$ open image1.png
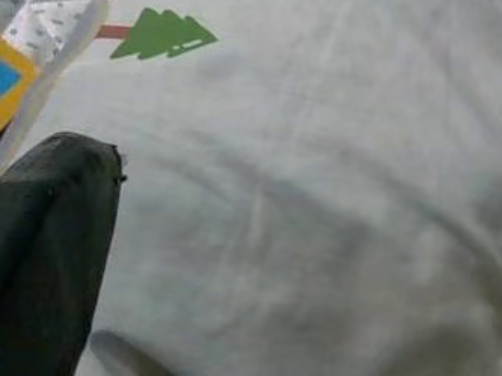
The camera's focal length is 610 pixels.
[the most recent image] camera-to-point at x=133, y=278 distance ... 10.2 inches
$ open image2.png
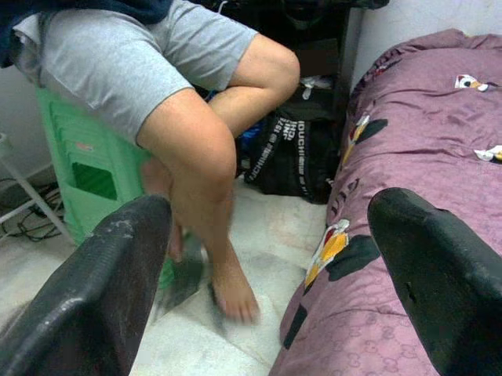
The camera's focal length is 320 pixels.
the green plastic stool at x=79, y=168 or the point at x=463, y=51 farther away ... the point at x=463, y=51
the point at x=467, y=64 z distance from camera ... 41.4 inches
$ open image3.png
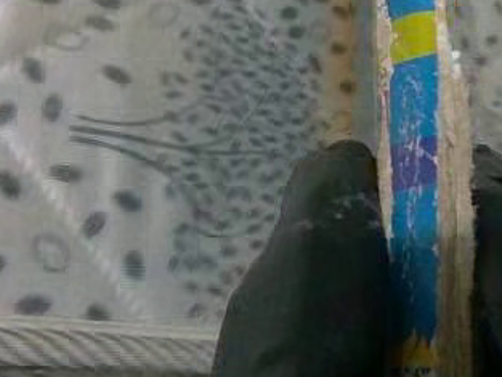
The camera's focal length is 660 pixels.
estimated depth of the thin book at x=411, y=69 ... 3.0 inches
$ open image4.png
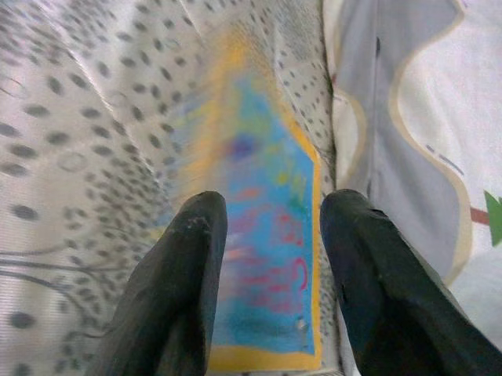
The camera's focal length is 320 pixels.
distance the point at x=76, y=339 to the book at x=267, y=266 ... 4.8 inches
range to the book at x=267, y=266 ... 8.7 inches
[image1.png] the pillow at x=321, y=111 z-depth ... 10.3 inches
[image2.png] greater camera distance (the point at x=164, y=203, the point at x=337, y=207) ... the point at x=337, y=207
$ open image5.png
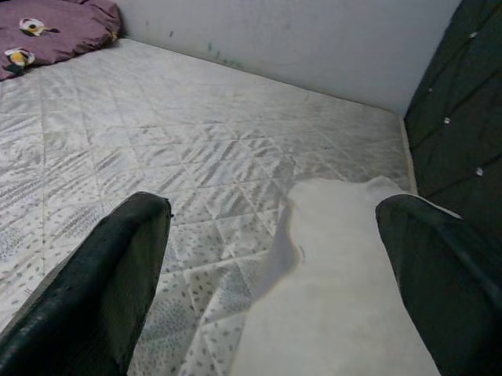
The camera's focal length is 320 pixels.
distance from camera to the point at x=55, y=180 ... 25.8 inches
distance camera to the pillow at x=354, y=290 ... 13.8 inches
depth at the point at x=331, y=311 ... 13.3 inches
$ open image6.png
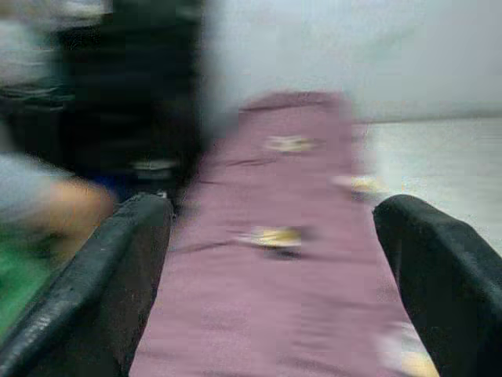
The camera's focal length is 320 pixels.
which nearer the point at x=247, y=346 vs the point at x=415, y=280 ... the point at x=415, y=280
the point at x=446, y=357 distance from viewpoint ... 2.8 inches
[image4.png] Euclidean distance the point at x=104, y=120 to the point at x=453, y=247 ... 9.8 inches
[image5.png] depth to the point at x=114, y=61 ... 48.0 inches
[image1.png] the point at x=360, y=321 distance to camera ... 10.2 inches
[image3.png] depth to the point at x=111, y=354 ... 8.1 inches
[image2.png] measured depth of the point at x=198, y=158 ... 20.6 inches
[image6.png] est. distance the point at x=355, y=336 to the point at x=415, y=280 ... 21.3 inches
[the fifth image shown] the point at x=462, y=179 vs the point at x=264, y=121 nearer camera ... the point at x=462, y=179
